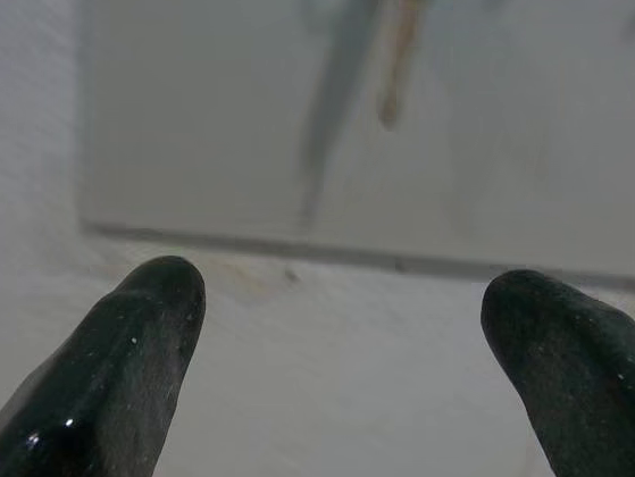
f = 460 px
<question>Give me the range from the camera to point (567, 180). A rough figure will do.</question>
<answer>21 cm</answer>
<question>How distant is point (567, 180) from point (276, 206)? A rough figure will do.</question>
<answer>13 cm</answer>
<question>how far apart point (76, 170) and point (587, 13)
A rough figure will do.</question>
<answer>21 cm</answer>
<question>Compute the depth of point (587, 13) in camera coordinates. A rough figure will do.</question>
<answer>18 cm</answer>
